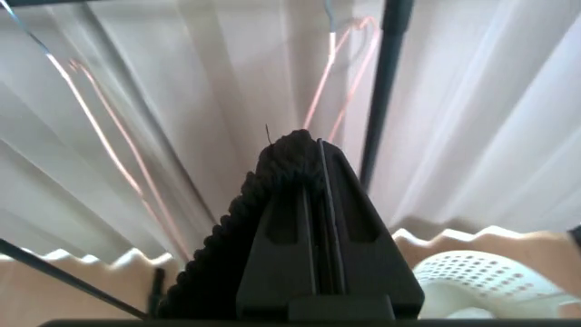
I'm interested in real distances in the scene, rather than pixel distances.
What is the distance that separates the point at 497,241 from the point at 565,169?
0.522 metres

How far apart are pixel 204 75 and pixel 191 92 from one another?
5.7 cm

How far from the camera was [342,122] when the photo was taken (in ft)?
2.367

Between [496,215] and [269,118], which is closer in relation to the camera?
[269,118]

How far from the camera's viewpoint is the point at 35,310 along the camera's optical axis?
4.222ft

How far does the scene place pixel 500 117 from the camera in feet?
2.307

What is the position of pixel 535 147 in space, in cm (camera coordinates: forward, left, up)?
(80.5, -68.2, 5.0)

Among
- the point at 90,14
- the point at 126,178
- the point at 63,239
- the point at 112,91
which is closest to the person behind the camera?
the point at 90,14

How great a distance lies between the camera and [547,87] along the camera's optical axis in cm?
63.9

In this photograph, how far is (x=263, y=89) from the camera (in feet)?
2.077

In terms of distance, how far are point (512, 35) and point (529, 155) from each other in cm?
45.4

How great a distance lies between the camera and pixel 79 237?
1.075 m

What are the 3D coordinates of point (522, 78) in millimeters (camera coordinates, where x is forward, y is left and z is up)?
(614, -494, 184)

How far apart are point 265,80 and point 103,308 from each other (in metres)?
1.274

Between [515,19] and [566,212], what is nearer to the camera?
[515,19]

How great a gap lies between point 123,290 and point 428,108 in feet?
4.636

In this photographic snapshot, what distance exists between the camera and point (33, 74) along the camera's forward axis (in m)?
0.554

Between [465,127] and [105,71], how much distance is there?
818mm

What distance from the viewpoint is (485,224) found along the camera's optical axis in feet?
3.902

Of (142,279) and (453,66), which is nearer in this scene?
(453,66)

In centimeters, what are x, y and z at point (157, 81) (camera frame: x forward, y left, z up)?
(59.1, 26.4, 17.0)

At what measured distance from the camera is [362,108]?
2.265 feet

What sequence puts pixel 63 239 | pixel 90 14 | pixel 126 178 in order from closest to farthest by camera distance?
pixel 90 14, pixel 126 178, pixel 63 239
